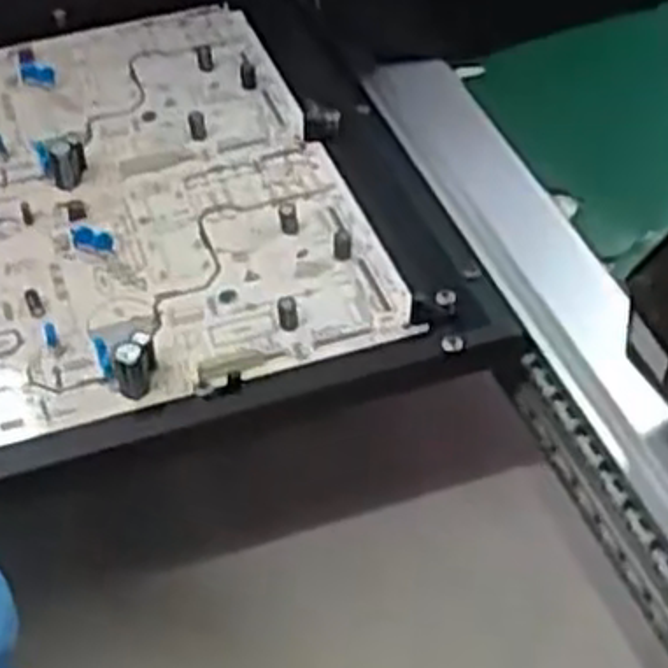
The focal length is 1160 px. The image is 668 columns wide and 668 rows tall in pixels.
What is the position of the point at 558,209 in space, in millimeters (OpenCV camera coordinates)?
(103, -57, 539)

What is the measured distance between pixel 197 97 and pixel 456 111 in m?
0.140

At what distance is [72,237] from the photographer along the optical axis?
1.750 feet

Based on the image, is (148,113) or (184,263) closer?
(184,263)

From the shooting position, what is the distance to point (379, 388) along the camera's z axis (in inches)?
18.53

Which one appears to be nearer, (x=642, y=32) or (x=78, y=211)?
(x=78, y=211)

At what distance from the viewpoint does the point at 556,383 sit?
47.0 cm

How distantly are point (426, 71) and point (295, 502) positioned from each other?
242mm

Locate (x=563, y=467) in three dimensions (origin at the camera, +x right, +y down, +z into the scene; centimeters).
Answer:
(9.5, 5.5, 48.1)

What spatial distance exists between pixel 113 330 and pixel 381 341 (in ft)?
0.372

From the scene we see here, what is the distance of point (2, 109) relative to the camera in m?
0.619

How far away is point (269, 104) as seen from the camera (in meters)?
0.614

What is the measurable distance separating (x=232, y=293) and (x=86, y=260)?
7.1 centimetres

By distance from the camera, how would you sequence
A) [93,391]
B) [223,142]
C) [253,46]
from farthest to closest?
1. [253,46]
2. [223,142]
3. [93,391]

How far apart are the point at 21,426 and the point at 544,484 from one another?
244 mm

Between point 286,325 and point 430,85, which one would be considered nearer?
point 286,325

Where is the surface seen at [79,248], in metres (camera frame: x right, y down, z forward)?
(-0.117, -0.039, 0.528)

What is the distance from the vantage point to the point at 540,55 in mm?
654

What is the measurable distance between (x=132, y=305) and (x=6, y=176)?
12.1cm

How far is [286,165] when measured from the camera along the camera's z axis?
1.885 feet

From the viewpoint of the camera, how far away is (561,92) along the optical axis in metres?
0.687

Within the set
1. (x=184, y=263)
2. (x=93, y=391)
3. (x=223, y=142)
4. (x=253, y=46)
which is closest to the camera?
(x=93, y=391)

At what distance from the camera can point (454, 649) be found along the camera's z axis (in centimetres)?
47.7
